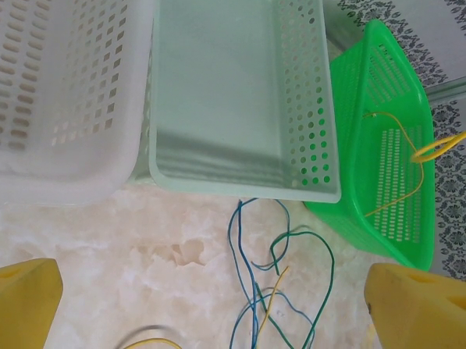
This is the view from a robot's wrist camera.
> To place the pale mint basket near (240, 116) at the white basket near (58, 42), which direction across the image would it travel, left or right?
left
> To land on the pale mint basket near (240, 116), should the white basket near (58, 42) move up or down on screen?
down
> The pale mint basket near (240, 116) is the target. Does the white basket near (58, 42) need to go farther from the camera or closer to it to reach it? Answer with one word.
farther
